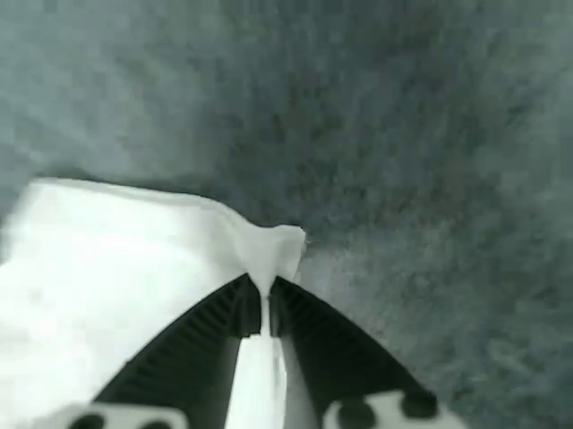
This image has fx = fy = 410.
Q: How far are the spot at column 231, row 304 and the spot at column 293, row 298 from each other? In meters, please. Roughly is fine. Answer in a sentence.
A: From the spot at column 231, row 304 to the spot at column 293, row 298 it is 0.02 meters.
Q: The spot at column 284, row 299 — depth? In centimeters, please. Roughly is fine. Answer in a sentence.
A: From the viewpoint of this photo, the spot at column 284, row 299 is 12 centimeters away.
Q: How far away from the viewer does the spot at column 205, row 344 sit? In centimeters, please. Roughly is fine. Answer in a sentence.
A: Along the camera's viewing axis, the spot at column 205, row 344 is 10 centimeters out.
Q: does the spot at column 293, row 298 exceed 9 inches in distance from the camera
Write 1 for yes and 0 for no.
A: 0
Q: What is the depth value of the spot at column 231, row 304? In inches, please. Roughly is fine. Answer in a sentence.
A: The spot at column 231, row 304 is at a depth of 5 inches.
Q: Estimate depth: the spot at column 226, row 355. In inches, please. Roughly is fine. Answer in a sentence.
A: The z-distance from the camera to the spot at column 226, row 355 is 4 inches.
